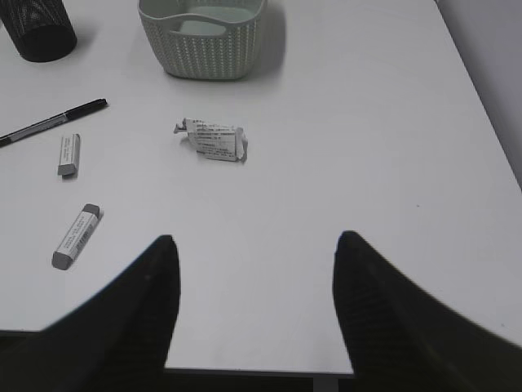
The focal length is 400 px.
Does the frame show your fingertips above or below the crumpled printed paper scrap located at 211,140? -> Below.
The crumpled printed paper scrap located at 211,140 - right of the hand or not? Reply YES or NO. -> NO.
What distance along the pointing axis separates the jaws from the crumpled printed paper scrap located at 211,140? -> About 12.1 inches.
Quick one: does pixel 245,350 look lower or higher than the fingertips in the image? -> Lower.
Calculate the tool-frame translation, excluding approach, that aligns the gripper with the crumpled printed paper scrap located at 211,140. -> Left 1.8 inches / down 2.5 inches.
